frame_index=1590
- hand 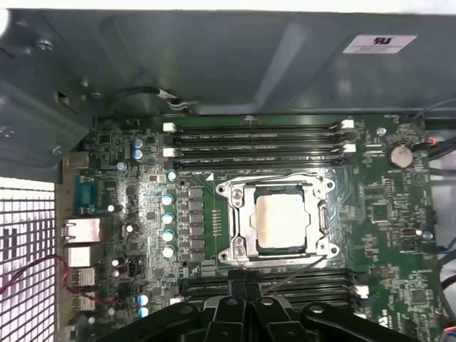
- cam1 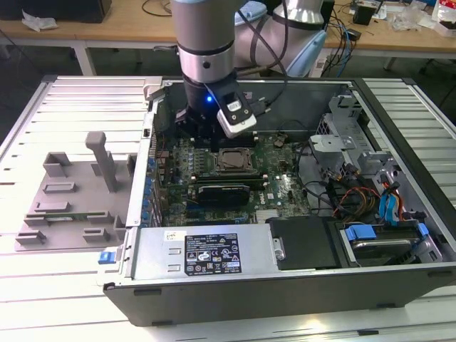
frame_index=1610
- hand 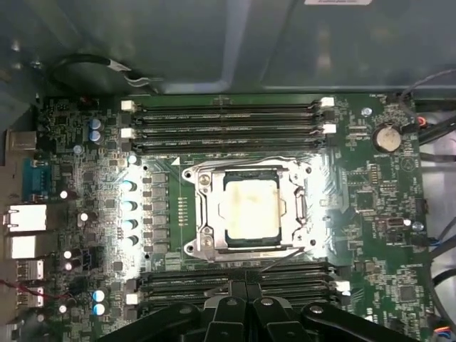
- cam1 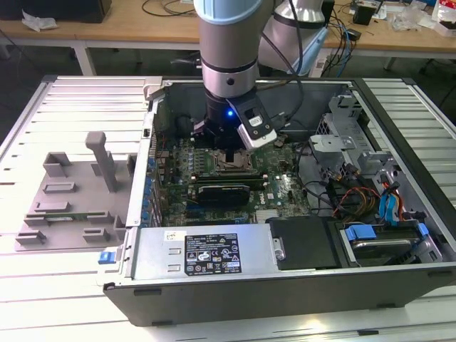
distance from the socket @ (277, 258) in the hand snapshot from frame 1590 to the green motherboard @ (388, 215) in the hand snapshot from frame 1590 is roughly 10.9 cm
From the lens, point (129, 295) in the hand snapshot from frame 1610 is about 19.1 cm away.
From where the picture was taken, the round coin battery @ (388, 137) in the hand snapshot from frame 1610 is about 22.6 cm away.
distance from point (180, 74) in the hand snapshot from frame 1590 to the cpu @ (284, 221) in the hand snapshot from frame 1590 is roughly 14.0 cm
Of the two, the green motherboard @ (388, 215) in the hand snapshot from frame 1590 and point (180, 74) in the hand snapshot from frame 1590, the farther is the green motherboard @ (388, 215) in the hand snapshot from frame 1590.
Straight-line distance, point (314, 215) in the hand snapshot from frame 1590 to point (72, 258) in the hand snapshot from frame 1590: 19.0 cm.
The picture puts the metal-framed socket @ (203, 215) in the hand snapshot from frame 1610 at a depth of 21.2 cm.
